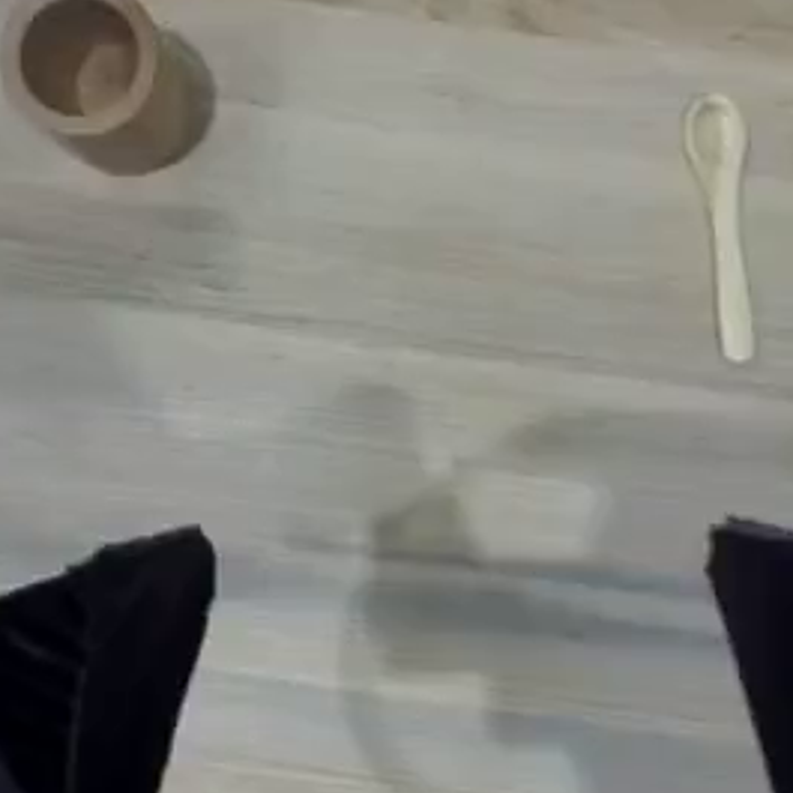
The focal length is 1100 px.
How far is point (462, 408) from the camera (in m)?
0.459
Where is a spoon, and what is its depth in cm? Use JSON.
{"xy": [716, 124], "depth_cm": 45.8}
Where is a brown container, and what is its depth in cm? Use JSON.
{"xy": [103, 79], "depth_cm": 43.8}
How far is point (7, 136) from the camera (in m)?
0.454
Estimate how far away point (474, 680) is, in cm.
46.2
